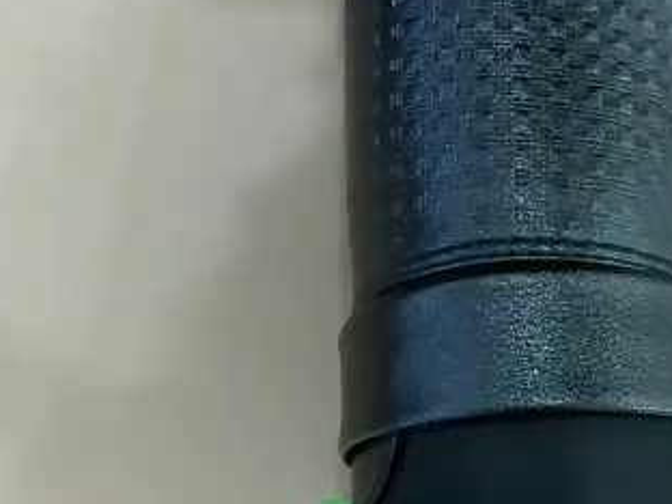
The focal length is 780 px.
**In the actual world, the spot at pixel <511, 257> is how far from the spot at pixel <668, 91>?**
4.0 centimetres

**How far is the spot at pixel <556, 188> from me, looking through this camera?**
11.5 centimetres

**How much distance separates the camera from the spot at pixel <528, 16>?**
12.0 centimetres

